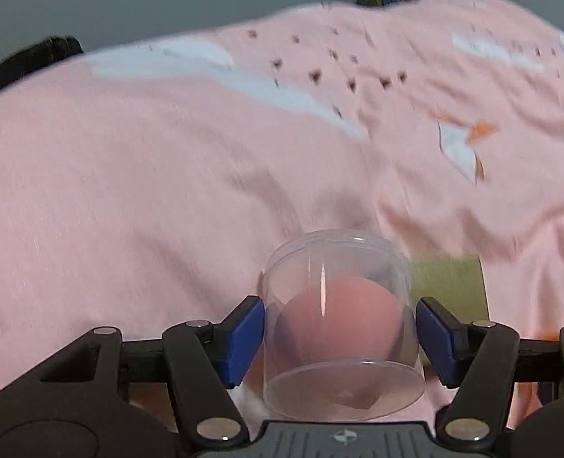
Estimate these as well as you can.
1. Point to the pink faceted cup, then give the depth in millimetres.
I can't see the pink faceted cup here.
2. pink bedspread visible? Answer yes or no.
Yes.
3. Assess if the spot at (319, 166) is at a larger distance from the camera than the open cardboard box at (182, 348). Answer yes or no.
I don't see an open cardboard box.
